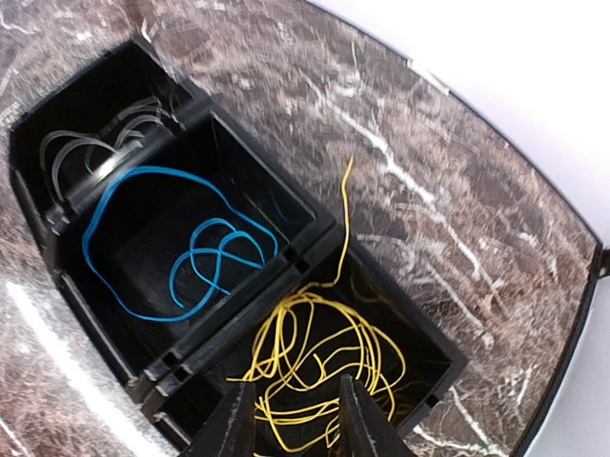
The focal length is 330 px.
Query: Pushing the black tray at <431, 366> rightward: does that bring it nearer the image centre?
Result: No
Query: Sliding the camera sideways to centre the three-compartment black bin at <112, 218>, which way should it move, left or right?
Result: Left
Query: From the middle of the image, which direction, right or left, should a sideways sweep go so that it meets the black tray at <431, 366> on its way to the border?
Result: Right
